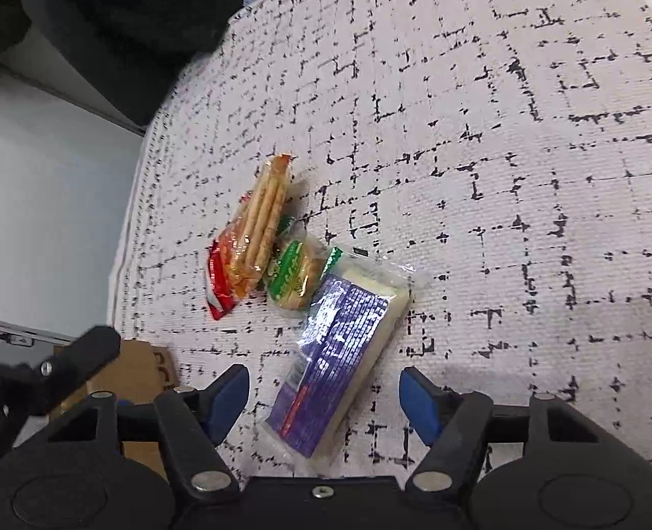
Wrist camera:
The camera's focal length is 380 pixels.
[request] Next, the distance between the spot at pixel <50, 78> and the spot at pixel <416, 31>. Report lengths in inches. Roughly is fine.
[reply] The distance is about 60 inches.
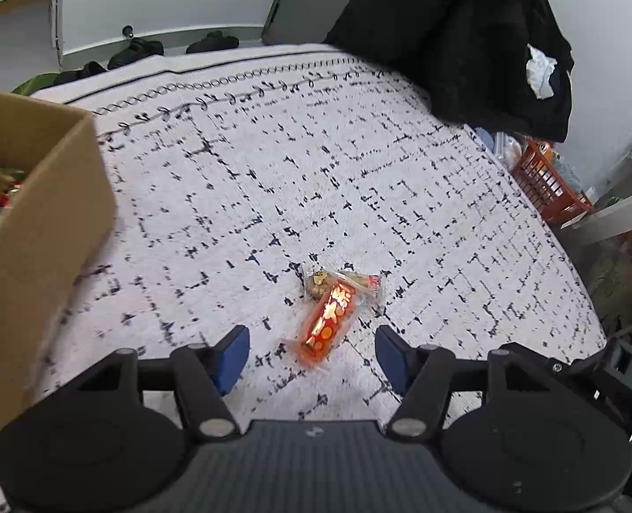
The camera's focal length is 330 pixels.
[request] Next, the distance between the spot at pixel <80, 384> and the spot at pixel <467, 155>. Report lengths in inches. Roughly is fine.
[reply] The distance is about 18 inches.
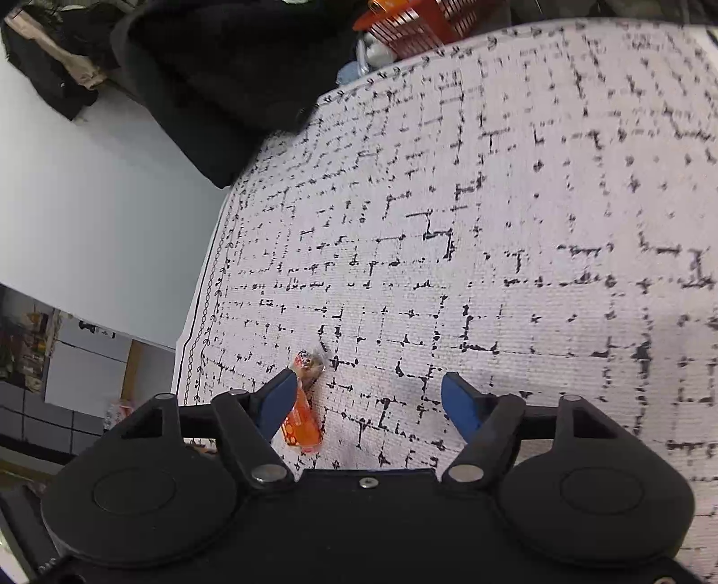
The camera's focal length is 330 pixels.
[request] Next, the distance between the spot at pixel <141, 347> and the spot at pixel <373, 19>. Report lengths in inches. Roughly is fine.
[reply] The distance is about 99 inches.
